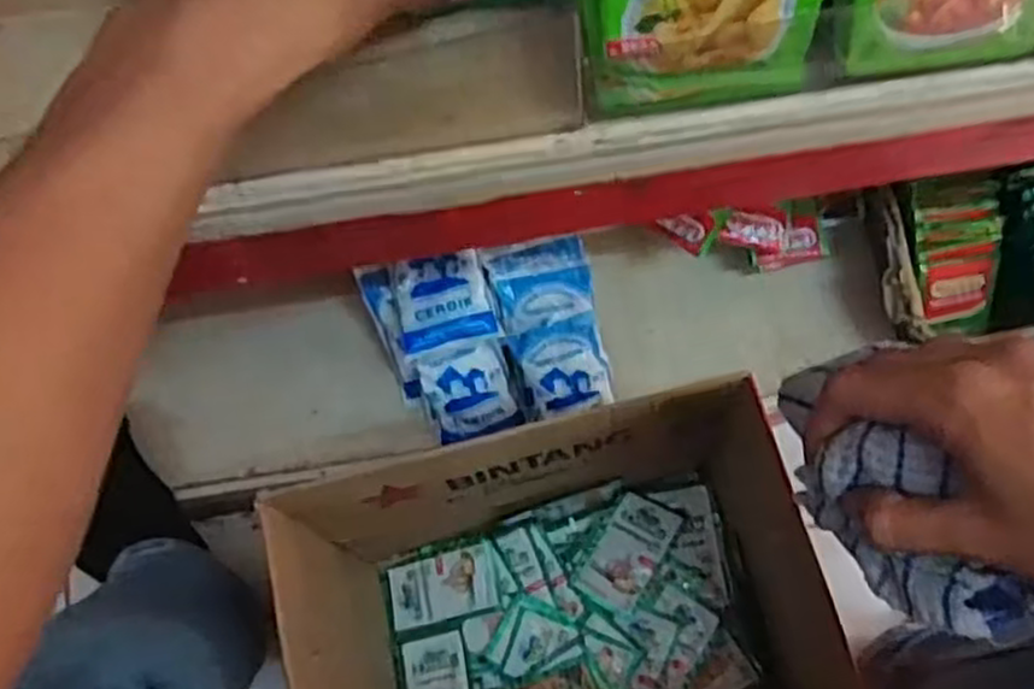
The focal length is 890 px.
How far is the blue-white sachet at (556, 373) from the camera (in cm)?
73.8
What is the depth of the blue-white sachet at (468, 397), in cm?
73.8
